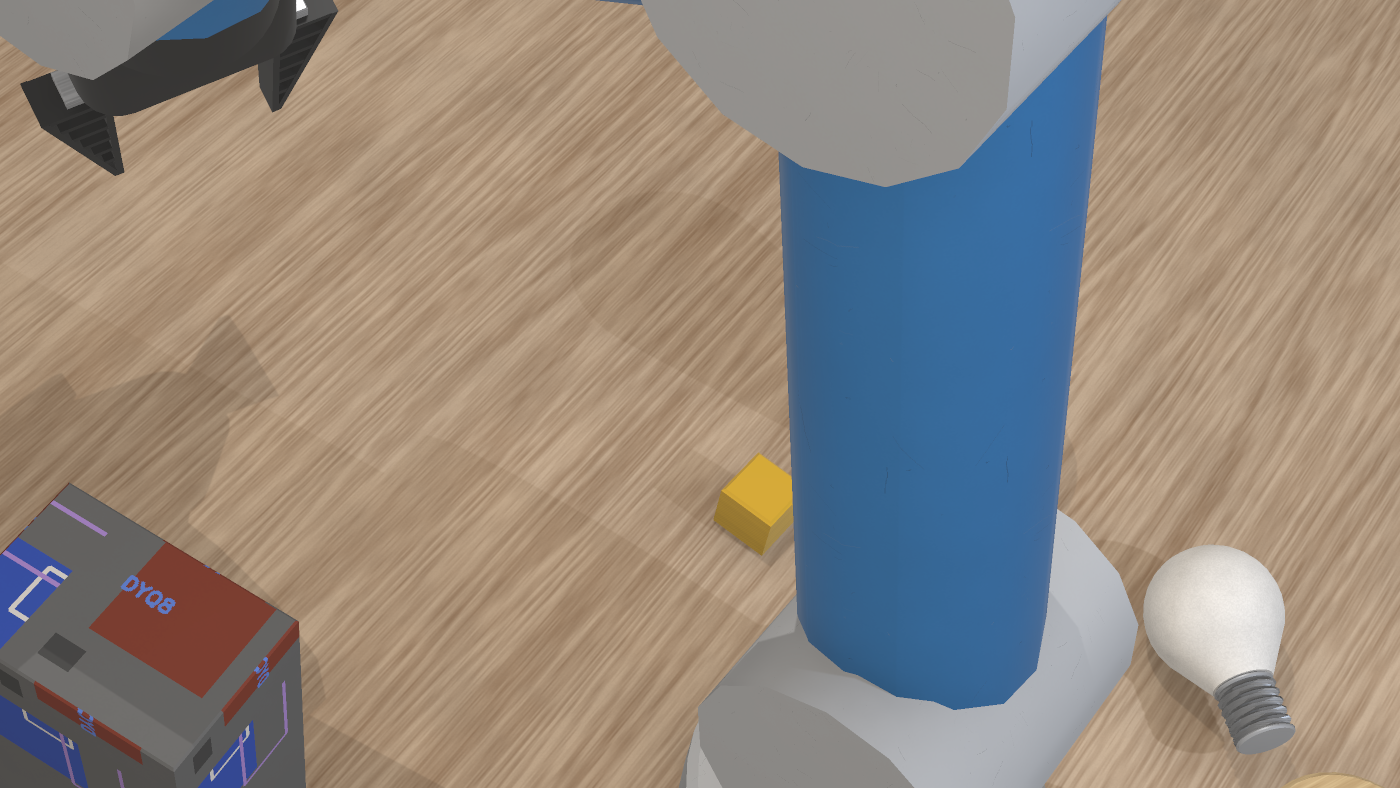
- Can you estimate how far the surface at 1230,554 is from the surface at 55,751 in mm? Roughly is fine. Tell me briefly.
- Approximately 473 mm.
- Can you estimate how far the bulb seen at 1223,637 is from the cube seen at 757,504 in mm? Roughly is fine. Tell me briefly.
- Approximately 199 mm.
- Can you estimate how far the surface at 662,270 is from the surface at 683,735 in mm? Roughly is fine. Tell me briefly.
- Approximately 241 mm.
- Can you estimate how far the surface at 1058,565 is from the surface at 1236,711 in mm? Roughly is fine. Tell me briefly.
- Approximately 179 mm.
- Can you tell how far the cube seen at 757,504 is from the camera in mm? Roughly is fine. Tell me briefly.
- 877 mm.
- From where this photo was taken, how far away is the bulb seen at 1223,637 in mm? Roughly is fine. Tell me briefly.
- The camera is 846 mm from the bulb seen at 1223,637.
